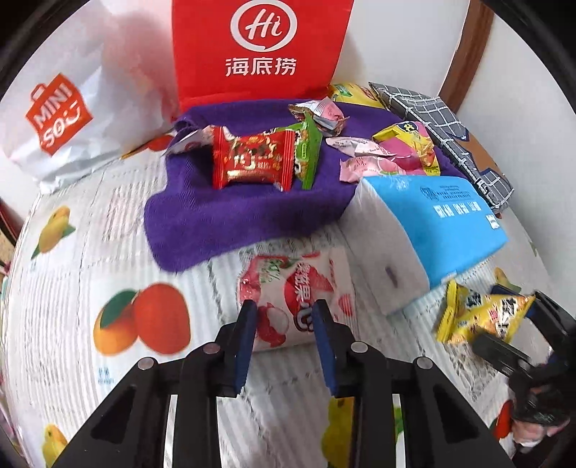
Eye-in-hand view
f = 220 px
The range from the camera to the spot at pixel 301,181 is 19.9 centimeters.
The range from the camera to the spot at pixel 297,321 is 12.0 centimeters.
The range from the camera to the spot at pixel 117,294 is 12.7 centimeters.
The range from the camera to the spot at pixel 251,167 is 17.1 centimeters.
